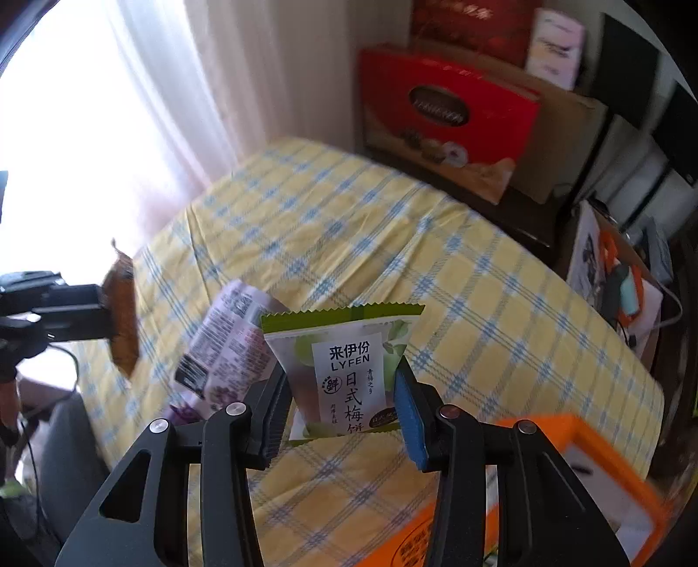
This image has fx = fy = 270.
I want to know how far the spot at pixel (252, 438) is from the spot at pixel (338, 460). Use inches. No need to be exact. 4 inches.
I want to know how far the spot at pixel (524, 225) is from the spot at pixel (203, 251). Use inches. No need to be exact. 21 inches.
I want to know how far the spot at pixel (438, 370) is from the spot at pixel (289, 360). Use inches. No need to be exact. 4 inches.
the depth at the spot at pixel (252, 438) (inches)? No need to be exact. 3 inches.
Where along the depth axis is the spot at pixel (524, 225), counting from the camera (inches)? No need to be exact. 17 inches.
